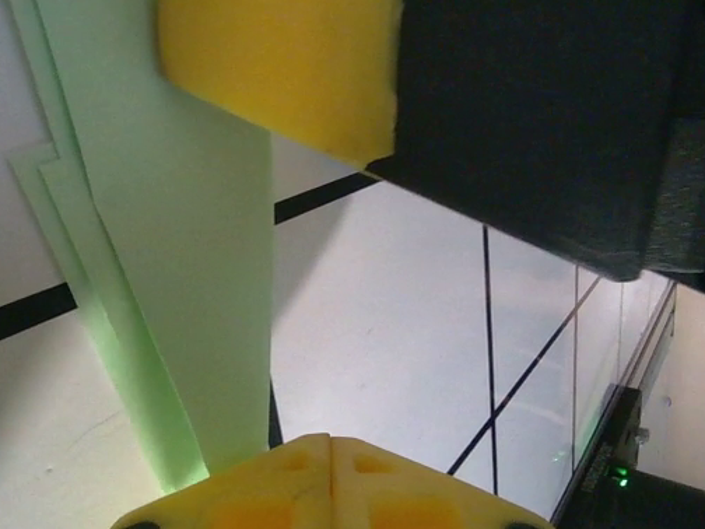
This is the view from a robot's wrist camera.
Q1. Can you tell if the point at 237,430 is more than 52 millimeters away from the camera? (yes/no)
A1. yes

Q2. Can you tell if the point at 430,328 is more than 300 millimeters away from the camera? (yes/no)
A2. no

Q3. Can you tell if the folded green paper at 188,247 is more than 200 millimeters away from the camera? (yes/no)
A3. no

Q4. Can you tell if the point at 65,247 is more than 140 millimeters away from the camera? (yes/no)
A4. no

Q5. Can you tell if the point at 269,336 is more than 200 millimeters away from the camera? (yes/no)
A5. no

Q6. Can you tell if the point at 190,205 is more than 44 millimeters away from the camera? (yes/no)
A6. yes

